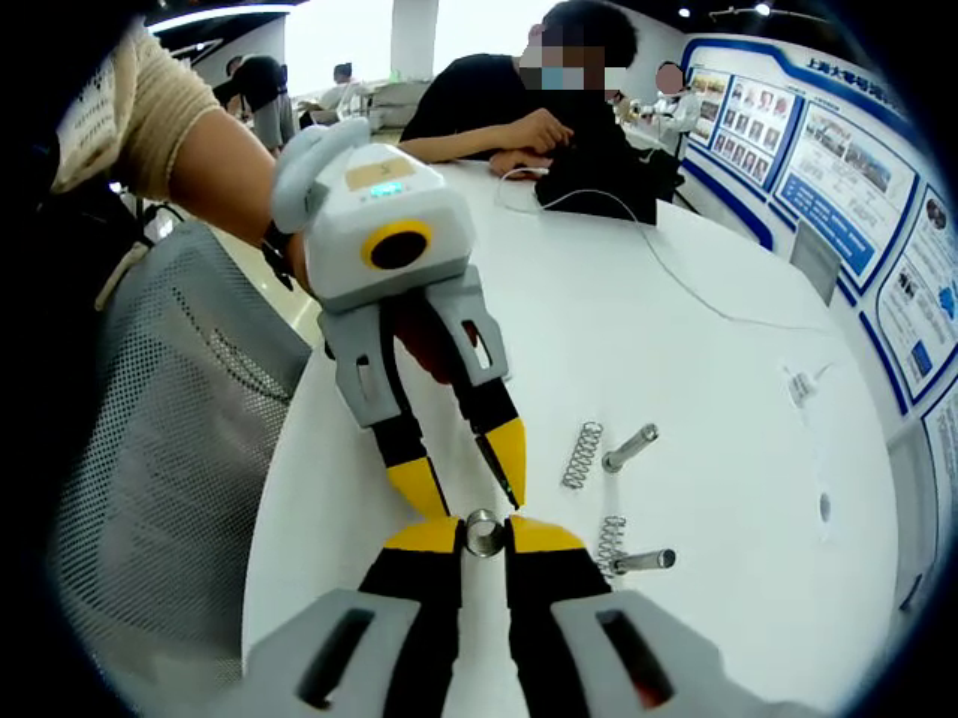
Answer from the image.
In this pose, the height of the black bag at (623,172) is 4.5 in.
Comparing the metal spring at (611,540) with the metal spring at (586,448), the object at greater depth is the metal spring at (586,448).
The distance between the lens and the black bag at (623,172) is 15.6 in.
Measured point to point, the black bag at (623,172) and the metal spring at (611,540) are 19.6 in apart.
